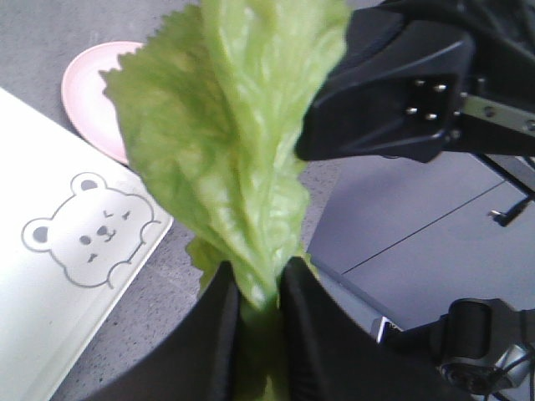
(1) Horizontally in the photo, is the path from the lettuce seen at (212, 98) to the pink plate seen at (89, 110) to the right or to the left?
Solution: left
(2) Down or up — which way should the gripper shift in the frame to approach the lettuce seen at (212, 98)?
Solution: up
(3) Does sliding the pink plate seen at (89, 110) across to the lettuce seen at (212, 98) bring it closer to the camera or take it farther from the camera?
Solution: closer
